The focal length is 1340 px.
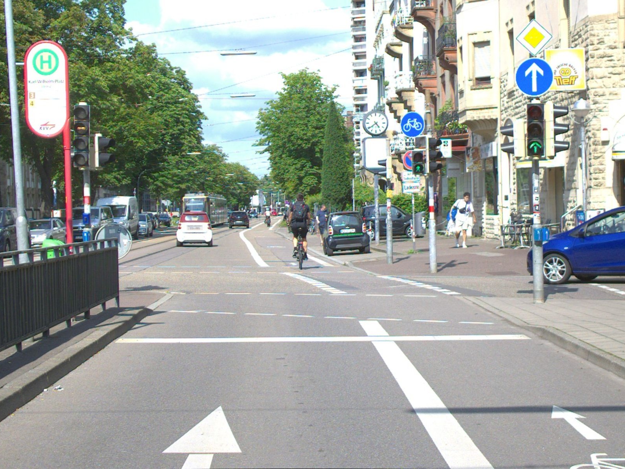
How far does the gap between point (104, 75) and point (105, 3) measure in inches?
323

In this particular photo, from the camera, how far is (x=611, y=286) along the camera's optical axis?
23979 millimetres

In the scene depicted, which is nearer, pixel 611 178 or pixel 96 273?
pixel 96 273

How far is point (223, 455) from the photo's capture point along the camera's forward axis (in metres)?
8.15

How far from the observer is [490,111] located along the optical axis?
4757 centimetres

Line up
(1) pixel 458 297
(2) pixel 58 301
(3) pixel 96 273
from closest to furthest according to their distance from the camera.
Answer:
(2) pixel 58 301, (3) pixel 96 273, (1) pixel 458 297

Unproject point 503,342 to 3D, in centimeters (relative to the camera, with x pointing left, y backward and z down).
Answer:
(-215, -1512, 121)

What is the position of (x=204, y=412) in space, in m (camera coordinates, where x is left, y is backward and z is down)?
(0.80, -9.87, 1.31)

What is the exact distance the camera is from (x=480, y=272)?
30.0 m

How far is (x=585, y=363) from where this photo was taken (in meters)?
13.2

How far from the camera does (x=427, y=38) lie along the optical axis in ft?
245

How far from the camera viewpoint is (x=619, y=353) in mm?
13157

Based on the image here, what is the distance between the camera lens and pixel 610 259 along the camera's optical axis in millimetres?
24434

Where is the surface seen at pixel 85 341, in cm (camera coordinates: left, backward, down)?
(236, -1390, 111)

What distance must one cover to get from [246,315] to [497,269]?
43.1ft

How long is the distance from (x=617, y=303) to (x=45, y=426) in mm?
12865

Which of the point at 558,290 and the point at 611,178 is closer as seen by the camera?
the point at 558,290

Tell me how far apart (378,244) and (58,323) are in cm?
3335

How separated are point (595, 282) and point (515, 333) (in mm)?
9699

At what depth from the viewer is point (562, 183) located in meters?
38.9

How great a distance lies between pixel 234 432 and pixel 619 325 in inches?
315

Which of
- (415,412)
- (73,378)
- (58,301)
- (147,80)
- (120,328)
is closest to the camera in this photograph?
(415,412)
